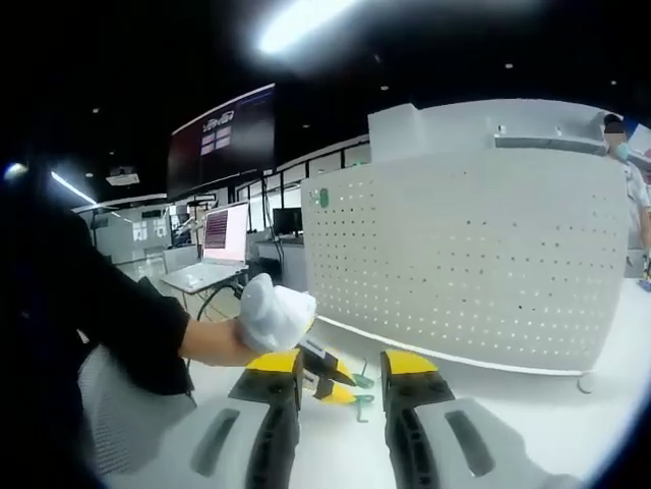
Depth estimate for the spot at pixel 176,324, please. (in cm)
18.1 cm
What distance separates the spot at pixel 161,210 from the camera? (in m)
4.123 m
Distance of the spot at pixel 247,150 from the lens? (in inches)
24.1 in
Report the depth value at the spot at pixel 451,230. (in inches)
12.2 in
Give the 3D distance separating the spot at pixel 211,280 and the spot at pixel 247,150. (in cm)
44.5 cm
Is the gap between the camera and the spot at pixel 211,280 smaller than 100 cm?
yes
